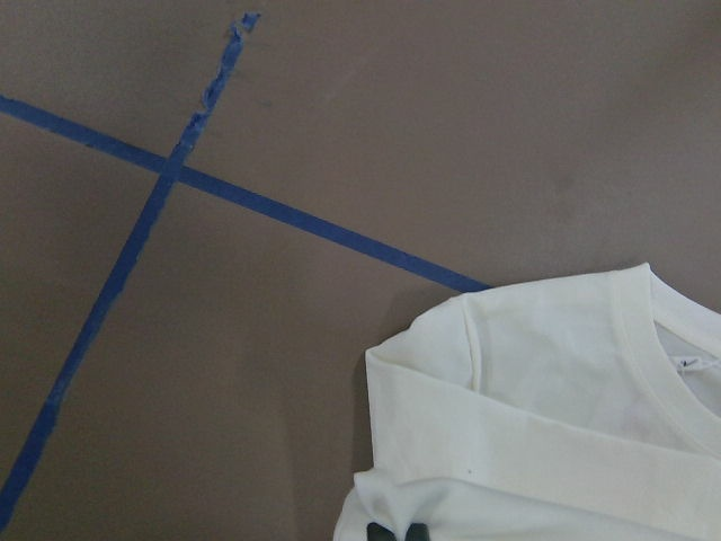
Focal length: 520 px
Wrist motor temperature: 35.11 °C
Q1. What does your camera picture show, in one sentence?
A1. It shows a white piece of clothing with a round neckline on a brownish surface marked with crossing blue tape, with dark gripper tips at the bottom edge.

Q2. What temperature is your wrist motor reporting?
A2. 35.11 °C

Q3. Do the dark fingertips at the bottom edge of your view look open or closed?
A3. Closed or nearly closed

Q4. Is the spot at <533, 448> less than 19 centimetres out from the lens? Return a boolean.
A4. false

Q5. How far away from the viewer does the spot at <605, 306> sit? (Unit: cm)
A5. 30.7 centimetres

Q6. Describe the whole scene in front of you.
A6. A white garment, apparently a folded shirt, lies in the lower right on a brownish-grey surface. Two strips of blue tape cross on the surface at the upper left, and one of them is ragged near its top end. Dark gripper tips are visible at the bottom edge, next to a bunched part of the fabric.

